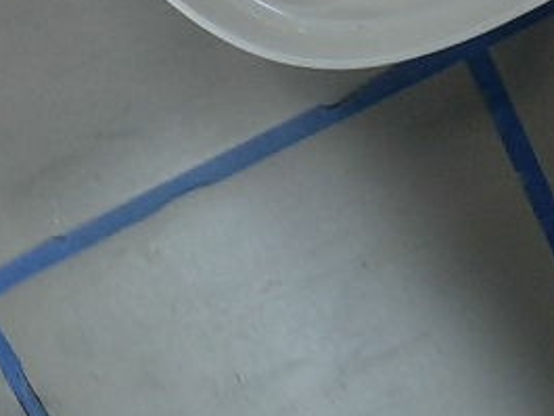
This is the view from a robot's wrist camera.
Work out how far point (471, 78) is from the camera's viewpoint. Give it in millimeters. 398
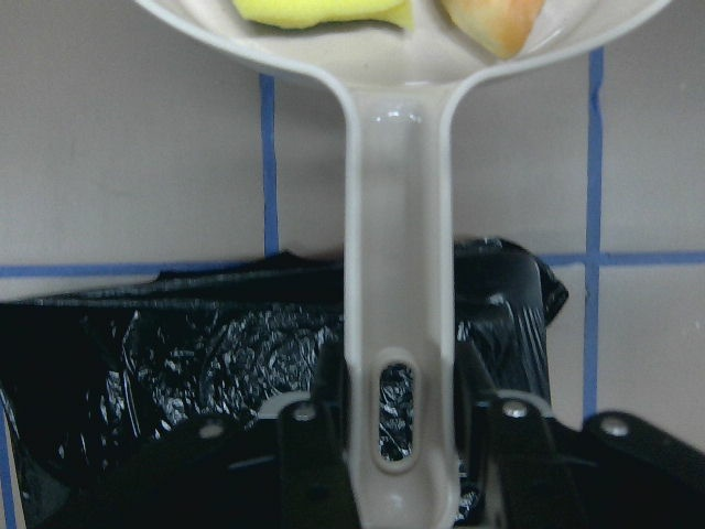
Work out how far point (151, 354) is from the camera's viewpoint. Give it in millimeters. 363
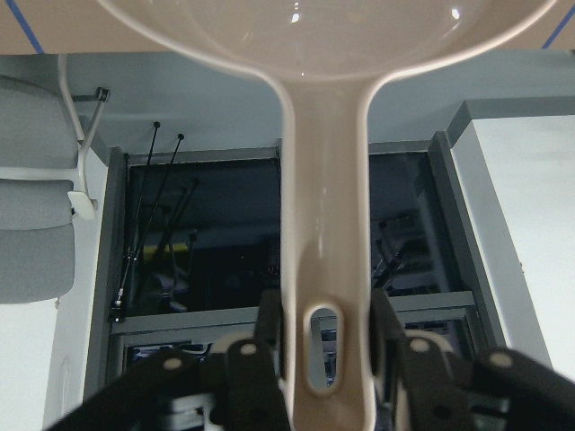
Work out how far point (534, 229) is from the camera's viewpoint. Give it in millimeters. 1541
